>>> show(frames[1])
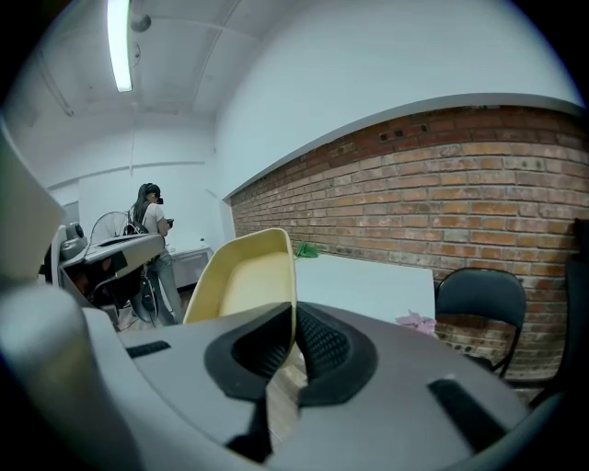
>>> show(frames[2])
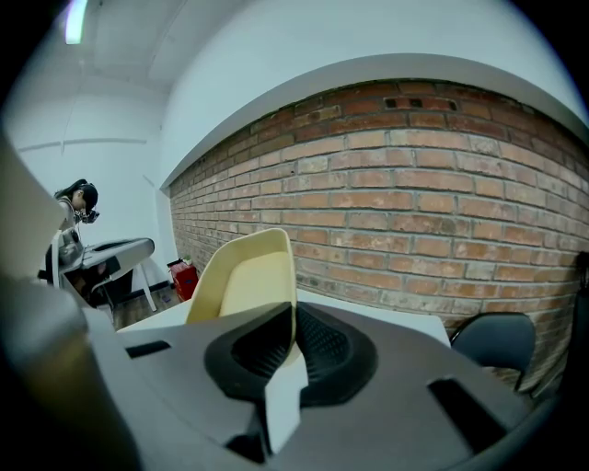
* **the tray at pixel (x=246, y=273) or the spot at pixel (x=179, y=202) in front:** The tray at pixel (x=246, y=273).
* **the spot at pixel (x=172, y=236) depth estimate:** 156cm.
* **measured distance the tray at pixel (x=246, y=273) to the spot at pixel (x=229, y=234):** 62cm.
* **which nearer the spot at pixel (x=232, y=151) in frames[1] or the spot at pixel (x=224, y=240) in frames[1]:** The spot at pixel (x=232, y=151) in frames[1].
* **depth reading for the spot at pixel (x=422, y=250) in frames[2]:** 29cm.
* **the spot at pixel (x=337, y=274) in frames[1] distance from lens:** 61cm.
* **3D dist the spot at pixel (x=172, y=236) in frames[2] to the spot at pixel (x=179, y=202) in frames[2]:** 67cm.
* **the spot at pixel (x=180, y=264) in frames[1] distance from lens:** 171cm.
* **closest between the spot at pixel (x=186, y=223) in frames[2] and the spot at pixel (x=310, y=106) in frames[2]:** The spot at pixel (x=310, y=106) in frames[2].
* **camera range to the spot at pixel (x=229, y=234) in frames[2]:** 73cm.
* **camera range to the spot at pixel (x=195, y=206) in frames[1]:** 196cm.
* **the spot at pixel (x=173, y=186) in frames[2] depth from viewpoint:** 132cm.
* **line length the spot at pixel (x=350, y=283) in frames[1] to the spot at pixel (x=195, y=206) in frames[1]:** 241cm.
